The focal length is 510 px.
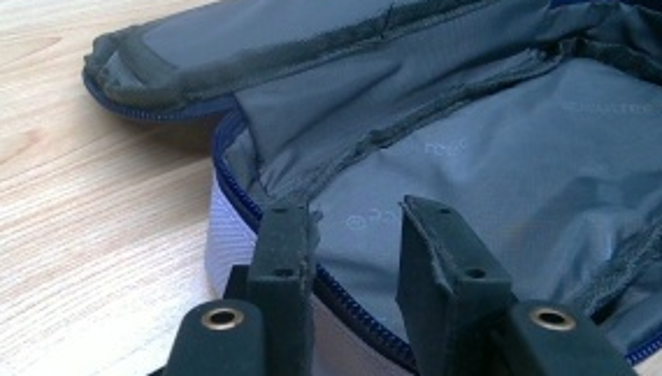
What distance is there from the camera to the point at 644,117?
0.704 feet

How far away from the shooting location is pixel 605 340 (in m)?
0.07

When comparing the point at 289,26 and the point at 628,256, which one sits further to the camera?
the point at 289,26

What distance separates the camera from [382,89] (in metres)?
0.19

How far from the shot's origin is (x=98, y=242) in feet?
0.53

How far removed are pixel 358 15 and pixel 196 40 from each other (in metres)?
0.06

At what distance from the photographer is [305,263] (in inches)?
3.17

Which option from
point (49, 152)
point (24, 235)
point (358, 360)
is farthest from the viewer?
point (49, 152)

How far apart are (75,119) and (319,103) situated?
0.10 metres

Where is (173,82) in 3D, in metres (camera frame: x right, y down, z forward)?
(-0.050, -0.033, 0.160)

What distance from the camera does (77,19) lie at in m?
0.25

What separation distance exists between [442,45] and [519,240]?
8.2cm

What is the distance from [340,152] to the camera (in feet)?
0.62

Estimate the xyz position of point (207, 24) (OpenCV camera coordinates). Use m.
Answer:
(-0.049, -0.065, 0.202)

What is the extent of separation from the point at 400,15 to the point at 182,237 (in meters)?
0.11

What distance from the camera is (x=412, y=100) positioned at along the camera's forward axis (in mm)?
205

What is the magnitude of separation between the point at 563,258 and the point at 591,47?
125mm

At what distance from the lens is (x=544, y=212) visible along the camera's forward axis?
179 mm

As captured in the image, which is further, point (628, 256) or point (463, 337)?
point (628, 256)

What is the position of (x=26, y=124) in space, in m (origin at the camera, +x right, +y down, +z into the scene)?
(-0.121, -0.025, 0.195)

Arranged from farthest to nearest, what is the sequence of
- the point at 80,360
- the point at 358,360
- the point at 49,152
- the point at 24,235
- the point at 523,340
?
the point at 49,152 → the point at 24,235 → the point at 80,360 → the point at 358,360 → the point at 523,340

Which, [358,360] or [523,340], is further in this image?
[358,360]

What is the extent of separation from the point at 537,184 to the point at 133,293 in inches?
5.72
